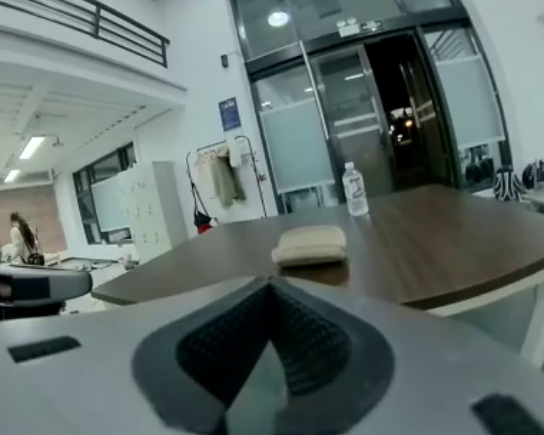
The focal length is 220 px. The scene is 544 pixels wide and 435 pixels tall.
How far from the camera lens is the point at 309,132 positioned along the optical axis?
2.897 meters

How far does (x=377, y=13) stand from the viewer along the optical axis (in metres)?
2.080

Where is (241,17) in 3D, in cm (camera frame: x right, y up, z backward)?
(-53.7, 337.8, -272.9)

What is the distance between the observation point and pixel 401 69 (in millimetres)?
2535

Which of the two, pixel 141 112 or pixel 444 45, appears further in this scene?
pixel 141 112

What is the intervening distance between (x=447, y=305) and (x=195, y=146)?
3.439m

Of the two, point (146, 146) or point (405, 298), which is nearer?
point (405, 298)

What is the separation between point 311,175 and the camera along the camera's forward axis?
3054 millimetres

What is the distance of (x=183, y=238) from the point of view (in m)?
3.465

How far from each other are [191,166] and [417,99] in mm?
3512

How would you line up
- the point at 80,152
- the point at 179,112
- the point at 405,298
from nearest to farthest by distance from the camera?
the point at 405,298, the point at 179,112, the point at 80,152

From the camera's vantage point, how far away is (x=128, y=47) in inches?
84.92

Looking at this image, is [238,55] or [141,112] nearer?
[238,55]

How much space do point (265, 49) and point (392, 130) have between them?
7.778 ft

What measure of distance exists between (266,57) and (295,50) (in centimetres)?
45.7

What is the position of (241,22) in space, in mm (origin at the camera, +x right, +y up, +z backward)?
(-531, 3272, -2739)

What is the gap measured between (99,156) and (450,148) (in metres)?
6.891

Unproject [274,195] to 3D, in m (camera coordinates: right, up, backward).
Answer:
(0.033, 0.327, -3.211)

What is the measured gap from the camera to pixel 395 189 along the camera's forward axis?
2.682 m

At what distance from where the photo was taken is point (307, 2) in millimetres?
2348

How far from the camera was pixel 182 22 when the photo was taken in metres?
2.686

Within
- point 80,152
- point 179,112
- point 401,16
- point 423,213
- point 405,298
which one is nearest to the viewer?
point 405,298

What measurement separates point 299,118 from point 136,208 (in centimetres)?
301.1
